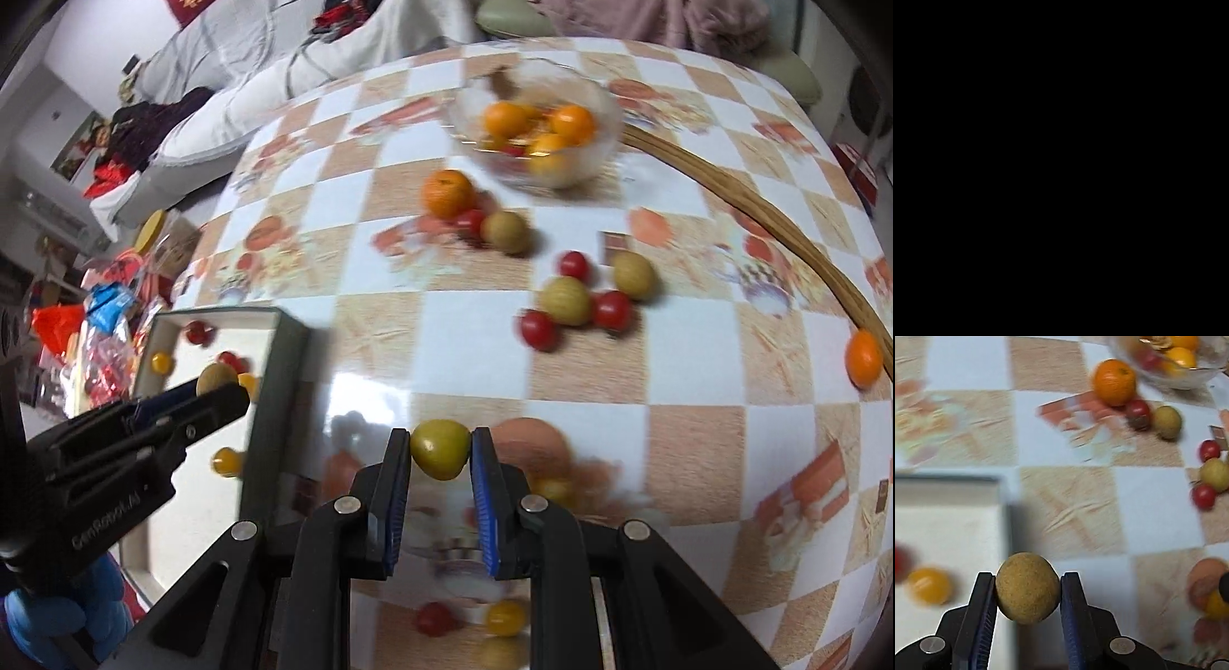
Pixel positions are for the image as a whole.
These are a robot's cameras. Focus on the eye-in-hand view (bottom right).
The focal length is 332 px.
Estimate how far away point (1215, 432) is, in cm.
26.3
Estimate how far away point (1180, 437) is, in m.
0.25
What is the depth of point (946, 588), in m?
0.16
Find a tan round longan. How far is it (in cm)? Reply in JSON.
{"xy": [1026, 597], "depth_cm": 10.7}
